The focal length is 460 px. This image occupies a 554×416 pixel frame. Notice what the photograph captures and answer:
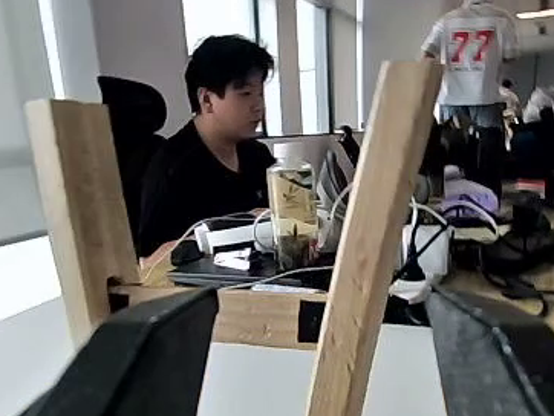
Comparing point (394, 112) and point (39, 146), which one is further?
point (39, 146)

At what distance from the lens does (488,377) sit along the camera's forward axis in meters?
0.065

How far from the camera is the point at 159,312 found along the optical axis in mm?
79

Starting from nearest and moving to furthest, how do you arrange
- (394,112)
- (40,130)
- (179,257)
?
1. (394,112)
2. (40,130)
3. (179,257)

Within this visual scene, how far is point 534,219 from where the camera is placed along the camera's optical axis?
81.4 centimetres

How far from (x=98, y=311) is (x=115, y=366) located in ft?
0.618

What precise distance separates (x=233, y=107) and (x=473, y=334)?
123.0cm

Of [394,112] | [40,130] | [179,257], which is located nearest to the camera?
[394,112]

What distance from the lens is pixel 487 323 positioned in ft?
0.224

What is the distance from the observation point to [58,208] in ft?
0.806

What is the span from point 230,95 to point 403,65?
3.649ft

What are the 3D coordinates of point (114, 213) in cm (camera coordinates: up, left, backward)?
(-0.4, 8.5, -25.7)

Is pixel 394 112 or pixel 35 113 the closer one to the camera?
pixel 394 112

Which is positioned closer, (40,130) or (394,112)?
(394,112)

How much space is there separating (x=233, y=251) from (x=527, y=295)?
0.453 meters

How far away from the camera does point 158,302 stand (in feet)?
0.292

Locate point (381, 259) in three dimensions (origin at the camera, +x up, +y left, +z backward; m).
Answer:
(-0.019, -0.040, -0.173)

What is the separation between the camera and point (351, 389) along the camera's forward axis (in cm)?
17.3

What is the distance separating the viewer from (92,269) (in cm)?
24.2

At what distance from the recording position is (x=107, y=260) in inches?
9.75

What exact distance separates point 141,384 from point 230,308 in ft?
0.497

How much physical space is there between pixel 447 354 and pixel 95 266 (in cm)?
20.2

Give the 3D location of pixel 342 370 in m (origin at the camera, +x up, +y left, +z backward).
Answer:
(-0.064, -0.025, -0.174)
